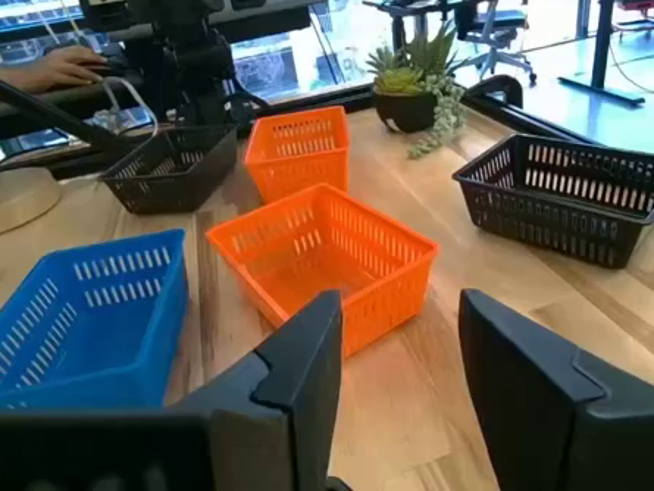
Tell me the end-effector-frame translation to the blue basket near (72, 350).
22.8 centimeters to the left, 15.8 centimeters down and 20.8 centimeters forward.
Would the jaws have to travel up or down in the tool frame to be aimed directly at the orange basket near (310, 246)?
Down.
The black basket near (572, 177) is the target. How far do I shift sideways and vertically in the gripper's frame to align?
19.0 centimeters to the right and 5.6 centimeters down.
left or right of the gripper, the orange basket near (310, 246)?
Left.
